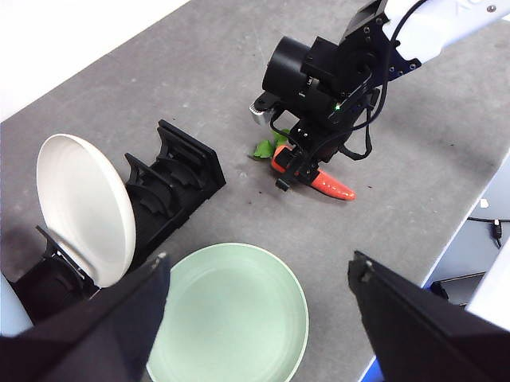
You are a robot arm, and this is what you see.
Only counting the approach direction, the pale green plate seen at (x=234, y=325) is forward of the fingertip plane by 24.1 cm.
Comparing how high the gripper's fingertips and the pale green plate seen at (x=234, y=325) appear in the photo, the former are higher.
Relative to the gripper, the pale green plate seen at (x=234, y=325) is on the left.
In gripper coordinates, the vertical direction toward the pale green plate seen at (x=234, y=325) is down.
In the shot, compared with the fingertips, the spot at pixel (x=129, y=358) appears lower.
